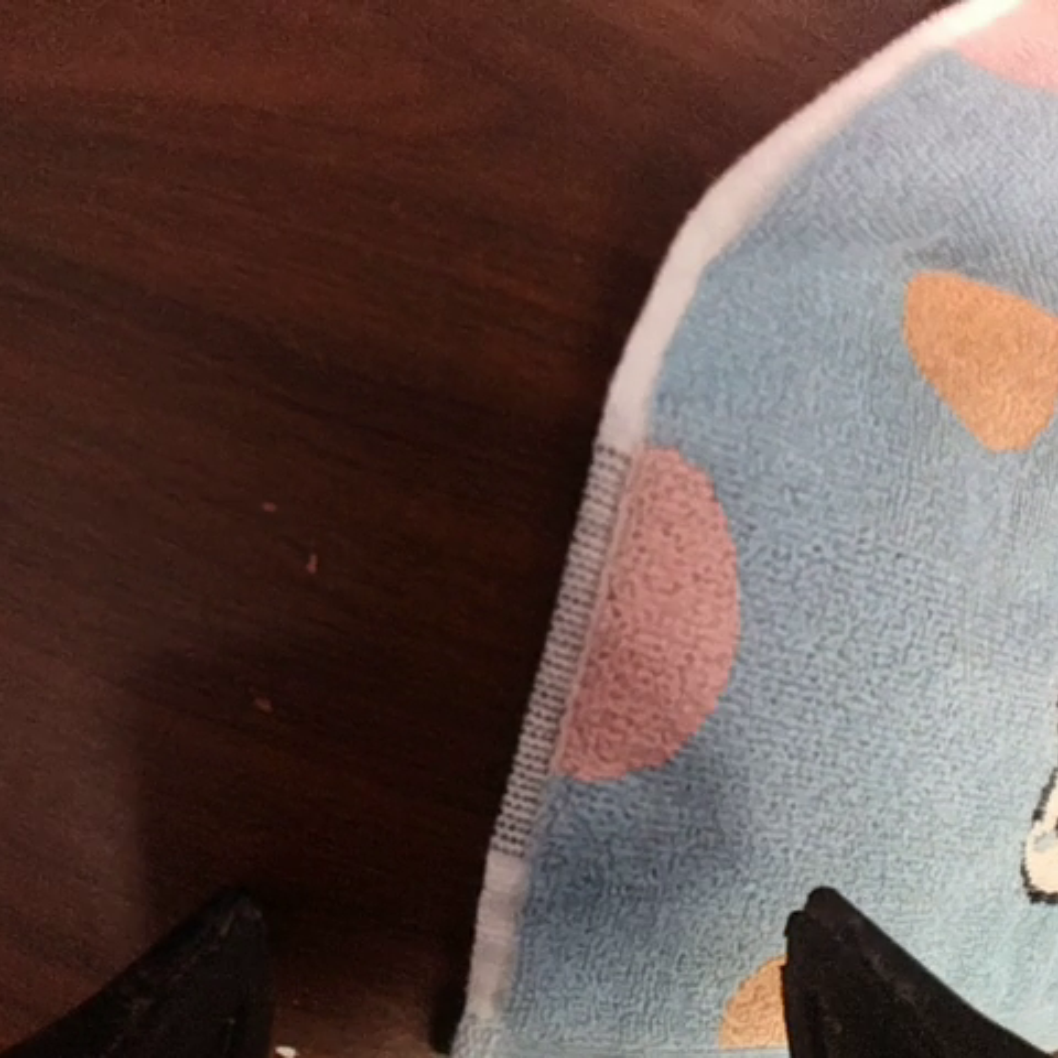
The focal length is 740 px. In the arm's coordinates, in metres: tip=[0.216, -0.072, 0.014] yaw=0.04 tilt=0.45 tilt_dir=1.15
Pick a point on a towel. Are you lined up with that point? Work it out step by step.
Towel: at (878, 644)
Going straight down, the gripper lands at: (518, 912)
Offset right in the picture ≈ 0.058 m
Offset up in the picture ≈ 0.038 m
Picture right, in the arm's axes = (cos(yaw), sin(yaw)) = (cos(0.04), sin(0.04)) = (0.999, 0.040)
Picture up, in the arm's axes = (-sin(yaw), cos(yaw)) = (-0.040, 0.999)
Move = offset right × picture right + offset up × picture up = 0.058 × (0.999, 0.040) + 0.038 × (-0.040, 0.999) = (0.056, 0.040) m
New position = tip + move = (0.216, -0.072) + (0.056, 0.040) = (0.272, -0.032) m
Length of the move = √(0.056² + 0.040²) = 0.069 m
Lined up (within 0.02 m)? 0.069 ≥ 0.02, so no
